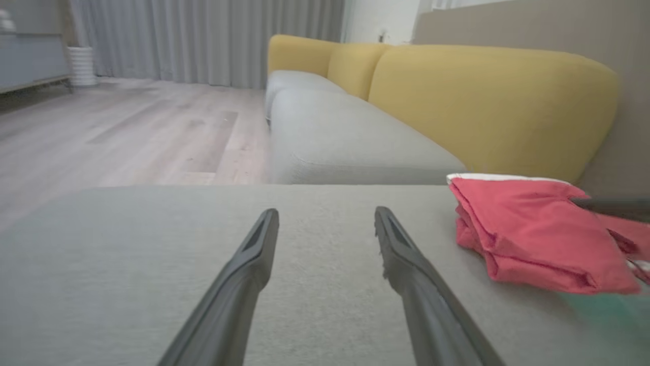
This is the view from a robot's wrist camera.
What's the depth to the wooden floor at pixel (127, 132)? 57.9 in
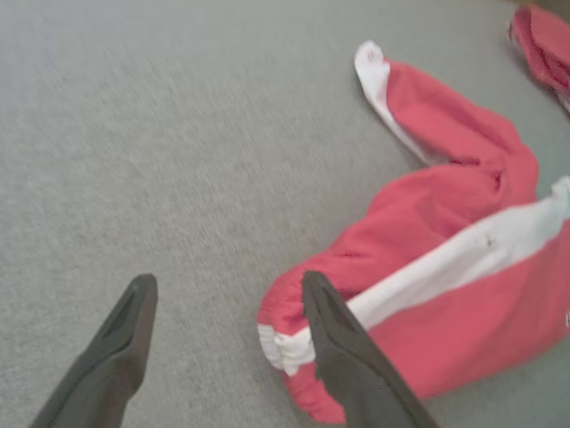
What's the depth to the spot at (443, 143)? 10.8 in
